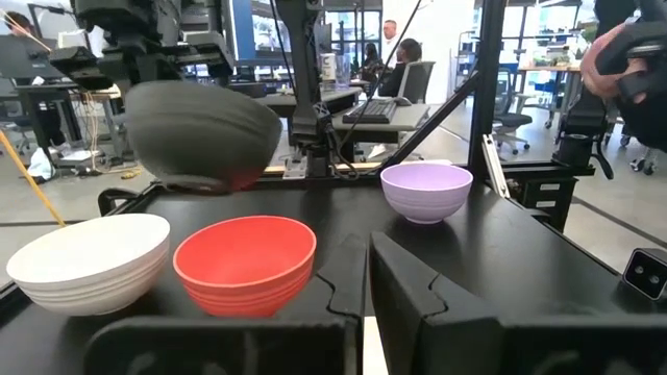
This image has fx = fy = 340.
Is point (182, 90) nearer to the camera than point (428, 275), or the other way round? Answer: point (428, 275)
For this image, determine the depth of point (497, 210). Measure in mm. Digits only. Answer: 618
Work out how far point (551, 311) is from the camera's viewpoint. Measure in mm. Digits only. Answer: 366
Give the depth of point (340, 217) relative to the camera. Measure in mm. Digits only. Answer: 611
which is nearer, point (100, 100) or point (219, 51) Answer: point (219, 51)
